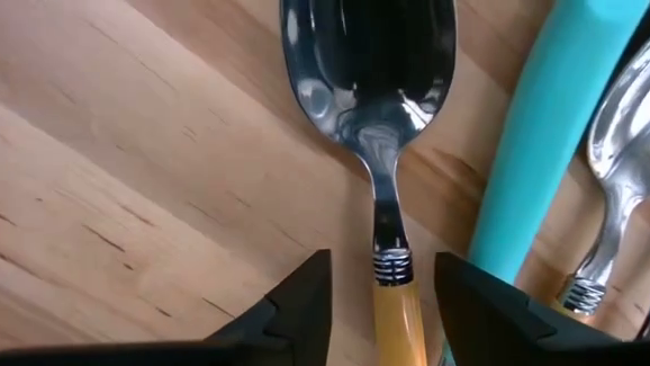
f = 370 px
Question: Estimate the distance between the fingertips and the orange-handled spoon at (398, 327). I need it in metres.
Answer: 0.018 meters

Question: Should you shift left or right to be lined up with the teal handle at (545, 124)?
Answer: right

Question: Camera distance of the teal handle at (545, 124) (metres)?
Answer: 0.083 meters

